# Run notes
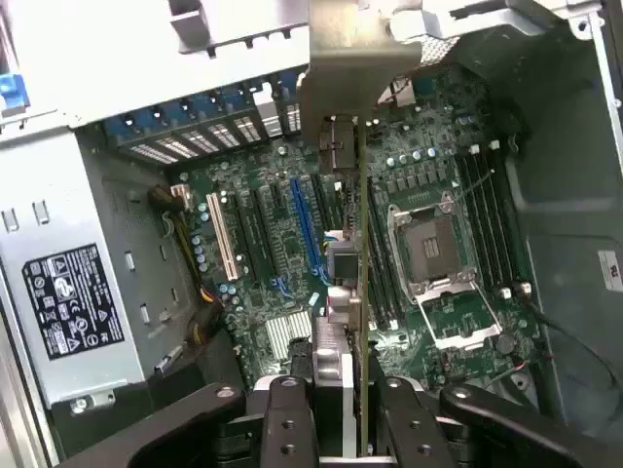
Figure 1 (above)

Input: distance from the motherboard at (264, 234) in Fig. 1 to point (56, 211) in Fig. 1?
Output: 7.3 inches
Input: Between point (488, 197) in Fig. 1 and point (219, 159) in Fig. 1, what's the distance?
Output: 10.7 inches
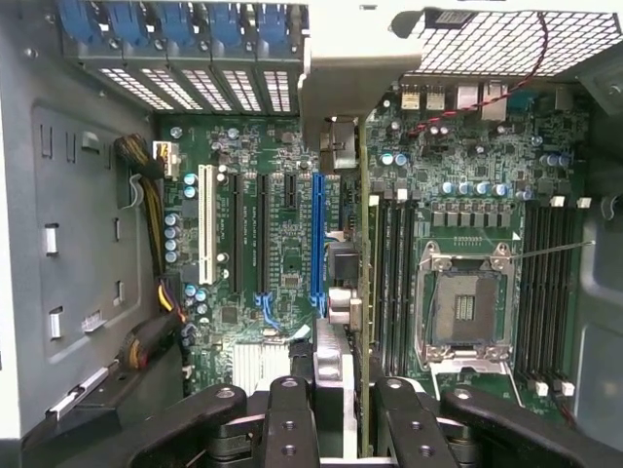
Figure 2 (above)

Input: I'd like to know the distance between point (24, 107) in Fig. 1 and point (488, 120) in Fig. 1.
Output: 15.1 inches
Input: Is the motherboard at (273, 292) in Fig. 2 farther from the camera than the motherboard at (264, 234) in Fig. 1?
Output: no
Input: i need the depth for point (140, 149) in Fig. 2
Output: 8.5 inches
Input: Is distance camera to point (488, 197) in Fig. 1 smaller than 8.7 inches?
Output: no
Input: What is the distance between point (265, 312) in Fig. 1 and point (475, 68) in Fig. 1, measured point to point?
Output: 11.6 inches
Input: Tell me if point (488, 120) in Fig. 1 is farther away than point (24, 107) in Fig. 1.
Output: yes
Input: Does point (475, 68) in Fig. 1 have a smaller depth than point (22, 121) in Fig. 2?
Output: no
